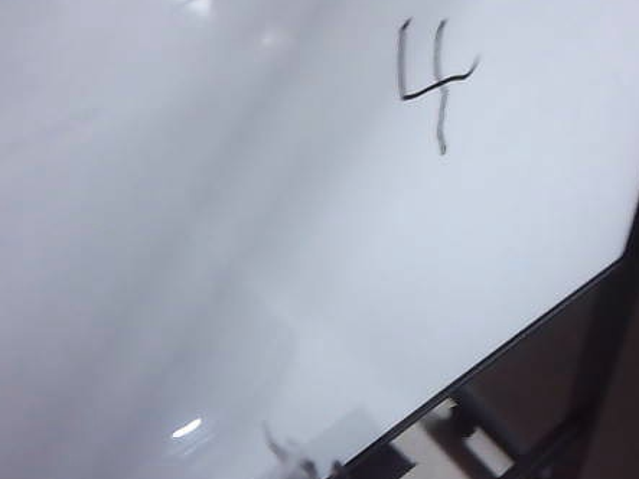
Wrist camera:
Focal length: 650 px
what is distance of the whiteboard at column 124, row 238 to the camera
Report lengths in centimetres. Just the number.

29.5

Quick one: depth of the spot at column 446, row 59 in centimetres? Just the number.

35.1

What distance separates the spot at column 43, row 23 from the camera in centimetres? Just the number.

22.9

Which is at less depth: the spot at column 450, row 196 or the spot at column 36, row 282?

spot at column 36, row 282

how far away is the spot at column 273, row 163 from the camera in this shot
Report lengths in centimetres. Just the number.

32.1

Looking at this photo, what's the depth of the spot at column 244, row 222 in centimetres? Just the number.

33.1

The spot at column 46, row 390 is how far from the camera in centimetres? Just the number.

31.5

